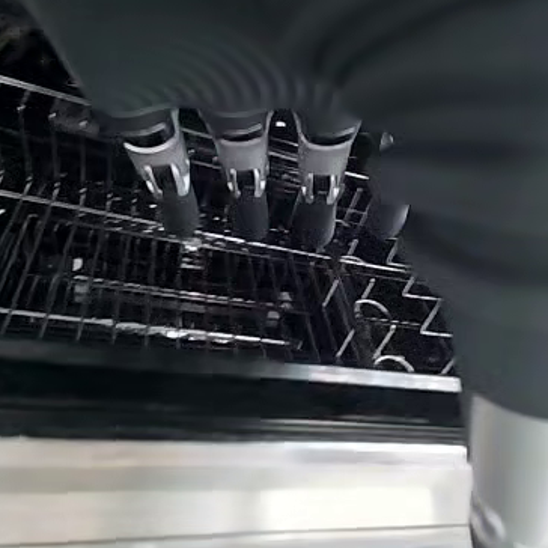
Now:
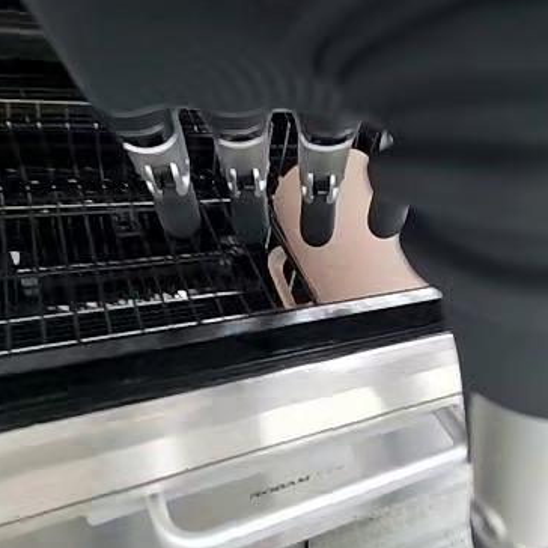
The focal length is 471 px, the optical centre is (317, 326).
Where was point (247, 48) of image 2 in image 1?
on the gripper
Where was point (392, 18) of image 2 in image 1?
on the gripper
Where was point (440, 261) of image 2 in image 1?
on the gripper
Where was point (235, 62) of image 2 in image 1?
on the gripper
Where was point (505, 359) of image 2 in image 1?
on the gripper
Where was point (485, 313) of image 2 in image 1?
on the gripper
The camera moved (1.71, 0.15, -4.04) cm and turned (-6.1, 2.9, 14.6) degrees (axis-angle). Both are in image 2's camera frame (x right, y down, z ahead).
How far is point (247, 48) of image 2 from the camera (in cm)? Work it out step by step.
Match in image 1: it moves with the camera, so can't triangulate
Depth ≈ 7.0 cm
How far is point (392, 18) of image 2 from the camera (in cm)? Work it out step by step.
Match in image 1: it moves with the camera, so can't triangulate
Depth ≈ 5.2 cm
